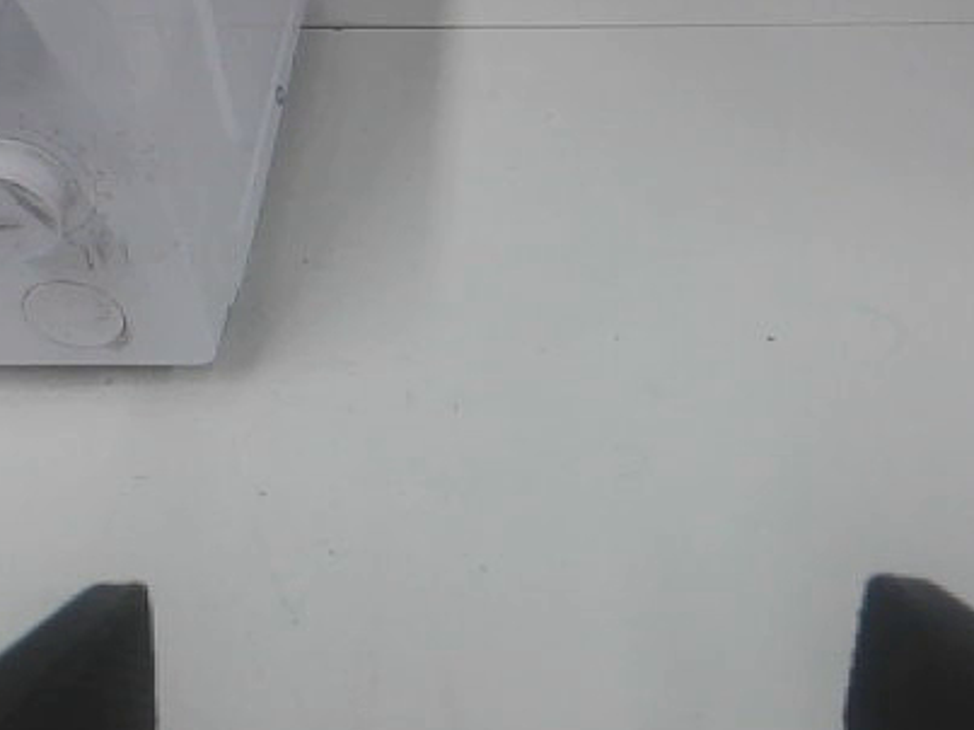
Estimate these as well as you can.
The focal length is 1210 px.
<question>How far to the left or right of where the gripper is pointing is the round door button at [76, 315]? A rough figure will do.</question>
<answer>left by 6 in</answer>
